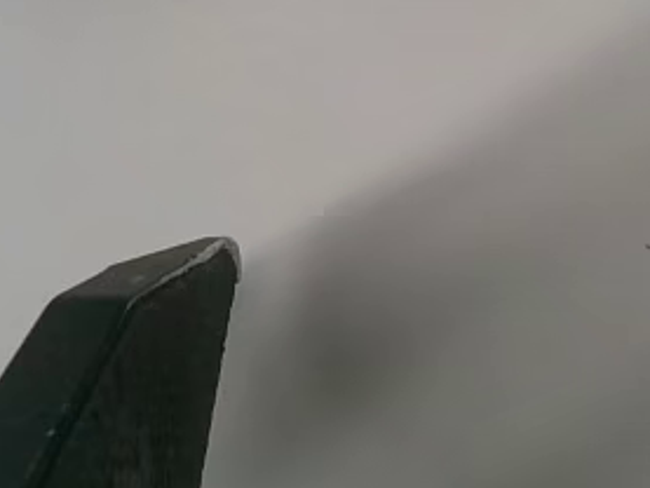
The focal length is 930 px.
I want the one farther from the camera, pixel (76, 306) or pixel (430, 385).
pixel (430, 385)
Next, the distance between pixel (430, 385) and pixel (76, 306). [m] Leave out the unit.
0.043
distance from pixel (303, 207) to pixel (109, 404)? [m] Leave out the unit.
0.051
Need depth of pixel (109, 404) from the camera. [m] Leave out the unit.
0.072
